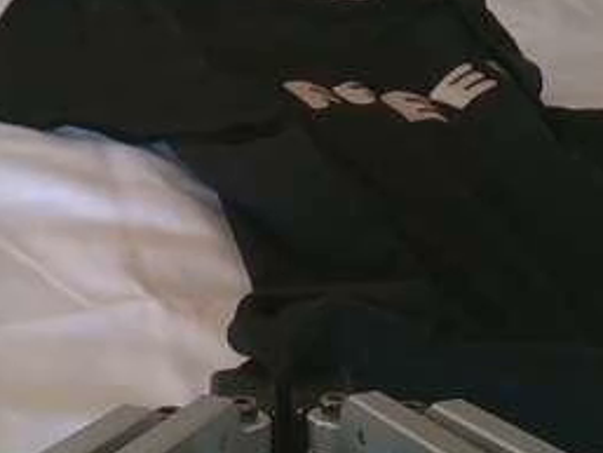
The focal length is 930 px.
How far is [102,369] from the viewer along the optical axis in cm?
30.7

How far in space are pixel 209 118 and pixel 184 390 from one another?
0.175 meters

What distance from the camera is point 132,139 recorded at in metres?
0.434

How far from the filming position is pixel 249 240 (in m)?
0.380

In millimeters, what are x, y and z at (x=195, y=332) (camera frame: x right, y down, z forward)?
(-38, 38, 334)

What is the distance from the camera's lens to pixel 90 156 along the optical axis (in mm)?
430

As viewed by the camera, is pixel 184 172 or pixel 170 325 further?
pixel 184 172

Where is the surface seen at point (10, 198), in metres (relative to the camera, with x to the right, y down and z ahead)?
(-0.124, -0.012, 0.385)

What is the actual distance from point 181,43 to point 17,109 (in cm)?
14.6

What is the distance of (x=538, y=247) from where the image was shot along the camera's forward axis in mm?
449

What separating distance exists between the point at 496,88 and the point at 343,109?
4.04 inches

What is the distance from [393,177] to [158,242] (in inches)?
5.87

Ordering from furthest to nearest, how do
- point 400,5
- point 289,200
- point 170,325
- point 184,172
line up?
point 400,5 → point 184,172 → point 289,200 → point 170,325

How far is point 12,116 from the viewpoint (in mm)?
441

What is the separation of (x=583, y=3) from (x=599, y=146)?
477 mm

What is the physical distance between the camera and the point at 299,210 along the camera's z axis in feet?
1.261

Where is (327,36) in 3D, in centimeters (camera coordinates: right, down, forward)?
(1.9, -14.5, 70.4)

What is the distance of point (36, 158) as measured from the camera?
1.372 feet

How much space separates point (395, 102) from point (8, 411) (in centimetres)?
38.4

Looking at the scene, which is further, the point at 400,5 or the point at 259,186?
the point at 400,5

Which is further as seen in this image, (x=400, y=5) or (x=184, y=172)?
(x=400, y=5)

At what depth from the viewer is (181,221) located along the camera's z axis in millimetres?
398

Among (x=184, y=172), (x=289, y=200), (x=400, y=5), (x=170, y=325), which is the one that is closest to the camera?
(x=170, y=325)
